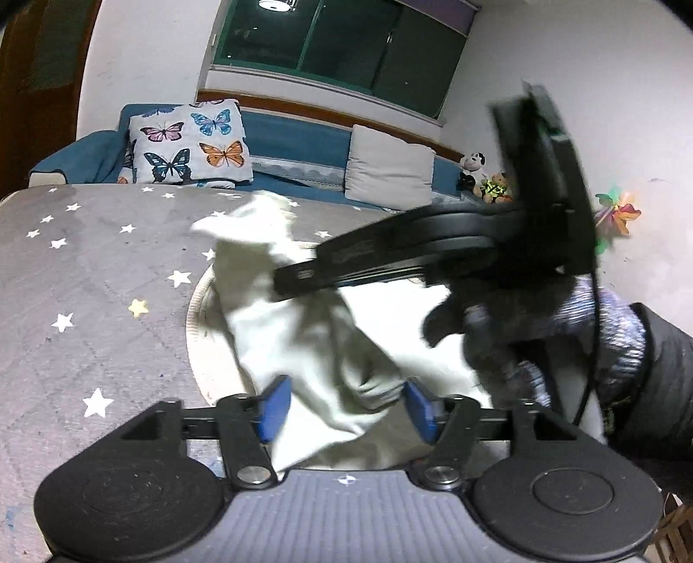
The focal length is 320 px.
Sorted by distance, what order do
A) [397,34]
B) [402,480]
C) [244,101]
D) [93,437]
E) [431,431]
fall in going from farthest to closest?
[397,34] → [244,101] → [93,437] → [431,431] → [402,480]

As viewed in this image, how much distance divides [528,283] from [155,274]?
338mm

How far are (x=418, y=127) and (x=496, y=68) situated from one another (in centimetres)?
91.7

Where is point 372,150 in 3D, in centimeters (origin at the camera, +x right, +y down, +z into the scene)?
(13.0, -90.1, 174.1)

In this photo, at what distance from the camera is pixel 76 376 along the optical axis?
177 mm

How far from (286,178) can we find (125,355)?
5.601 ft

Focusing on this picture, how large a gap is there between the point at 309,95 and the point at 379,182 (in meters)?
1.02

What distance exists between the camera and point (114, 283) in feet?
0.88

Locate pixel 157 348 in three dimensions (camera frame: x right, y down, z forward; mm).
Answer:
(-159, 36, 232)

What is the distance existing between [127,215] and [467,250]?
18.20 inches

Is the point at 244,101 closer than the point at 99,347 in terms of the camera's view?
No

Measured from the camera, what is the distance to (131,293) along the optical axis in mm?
267

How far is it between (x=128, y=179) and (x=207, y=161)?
38.7 cm

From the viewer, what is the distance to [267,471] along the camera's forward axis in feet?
0.20

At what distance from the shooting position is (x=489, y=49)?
6.310 feet

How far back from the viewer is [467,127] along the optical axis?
227.2 cm

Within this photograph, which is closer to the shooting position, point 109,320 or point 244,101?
point 109,320

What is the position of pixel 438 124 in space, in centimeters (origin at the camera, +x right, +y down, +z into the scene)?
(81.3, -164.5, 254.9)

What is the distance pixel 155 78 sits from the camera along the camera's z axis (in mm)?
1243

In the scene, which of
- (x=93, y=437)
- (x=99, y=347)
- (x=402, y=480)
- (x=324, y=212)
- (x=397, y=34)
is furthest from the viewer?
(x=397, y=34)

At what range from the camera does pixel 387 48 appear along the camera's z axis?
2.09 meters

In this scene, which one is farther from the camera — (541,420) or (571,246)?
(571,246)

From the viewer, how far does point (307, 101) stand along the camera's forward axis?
2.08 meters
